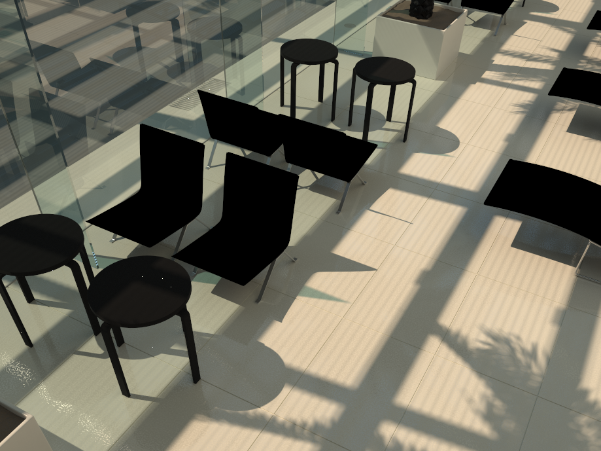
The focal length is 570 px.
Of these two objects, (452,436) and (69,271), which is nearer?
(452,436)

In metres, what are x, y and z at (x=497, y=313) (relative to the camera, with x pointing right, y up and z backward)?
(1.70, -0.75, -4.82)

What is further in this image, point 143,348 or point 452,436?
point 143,348

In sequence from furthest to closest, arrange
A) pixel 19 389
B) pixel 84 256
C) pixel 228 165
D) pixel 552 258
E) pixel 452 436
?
pixel 552 258
pixel 228 165
pixel 84 256
pixel 19 389
pixel 452 436

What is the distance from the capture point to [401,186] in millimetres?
6373

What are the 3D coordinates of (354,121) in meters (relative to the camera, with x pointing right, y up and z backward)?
(0.68, 1.27, -7.54)

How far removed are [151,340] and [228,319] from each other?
64cm

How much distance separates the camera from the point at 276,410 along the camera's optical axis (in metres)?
3.96

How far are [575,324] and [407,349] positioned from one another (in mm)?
1518

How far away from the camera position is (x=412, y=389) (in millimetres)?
4139

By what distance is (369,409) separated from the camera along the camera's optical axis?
3.99 meters

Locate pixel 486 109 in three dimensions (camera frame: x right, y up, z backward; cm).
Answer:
(245, 149, -791)

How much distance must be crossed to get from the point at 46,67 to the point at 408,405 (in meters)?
3.83

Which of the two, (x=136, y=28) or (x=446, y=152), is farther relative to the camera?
(x=446, y=152)

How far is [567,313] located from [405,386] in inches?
67.6

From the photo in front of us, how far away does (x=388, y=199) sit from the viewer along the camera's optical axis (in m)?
6.18

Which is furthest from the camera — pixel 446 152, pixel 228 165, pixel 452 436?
pixel 446 152

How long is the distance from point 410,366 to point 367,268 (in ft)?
3.89

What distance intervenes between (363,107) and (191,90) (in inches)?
94.2

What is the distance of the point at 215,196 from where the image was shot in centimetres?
613

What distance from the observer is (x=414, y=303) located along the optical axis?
4.90 meters

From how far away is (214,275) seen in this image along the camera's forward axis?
16.8ft

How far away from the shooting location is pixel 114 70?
5.46 metres
